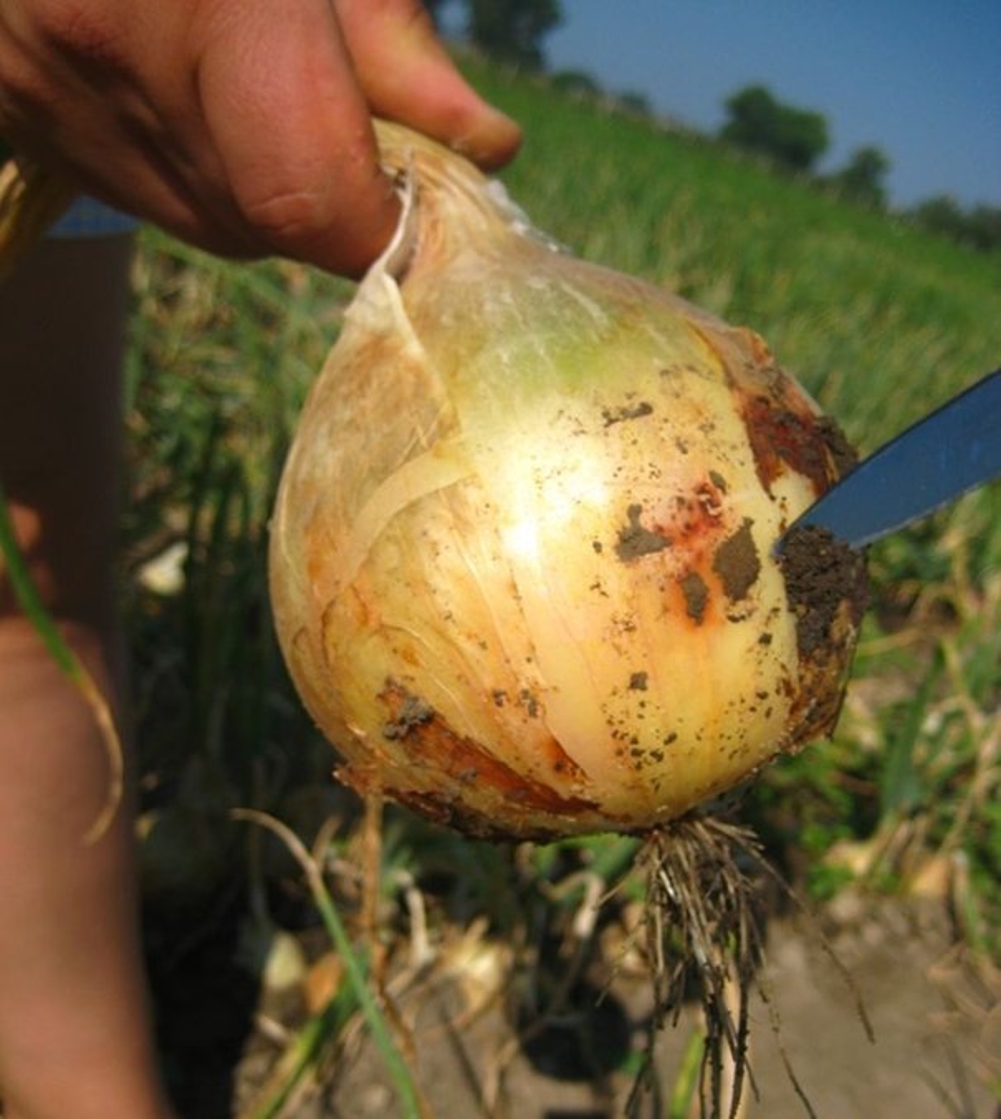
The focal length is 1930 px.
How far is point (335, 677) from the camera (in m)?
0.292
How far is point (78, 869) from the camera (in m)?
0.351
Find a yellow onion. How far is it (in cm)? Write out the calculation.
Location: (550, 532)
Endpoints: (381, 124), (679, 815)
Apparent span = √((679 - 381)² + (815 - 124)²) = 753 px
Actual span ≈ 11.0 cm
Depth = focal length × actual span / apparent span = 1930 × 11.0 / 753 = 28.2 cm
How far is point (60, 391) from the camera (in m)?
0.348
